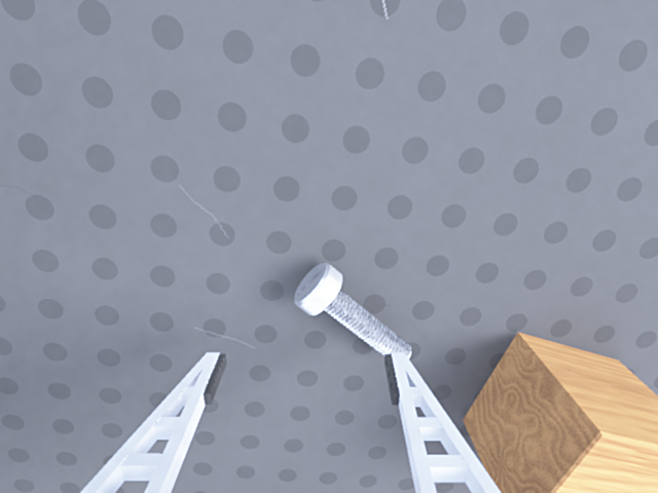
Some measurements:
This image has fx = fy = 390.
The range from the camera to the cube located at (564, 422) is 13.2 cm.
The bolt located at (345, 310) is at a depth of 14.2 cm.
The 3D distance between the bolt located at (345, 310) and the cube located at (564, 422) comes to 8.3 cm.
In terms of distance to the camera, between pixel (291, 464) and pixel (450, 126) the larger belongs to pixel (291, 464).
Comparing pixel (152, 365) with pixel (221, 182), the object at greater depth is pixel (152, 365).
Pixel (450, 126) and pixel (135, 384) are 16.3 cm apart.
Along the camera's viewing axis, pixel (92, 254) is 14.3 cm out.
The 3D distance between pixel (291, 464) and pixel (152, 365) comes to 8.5 cm.
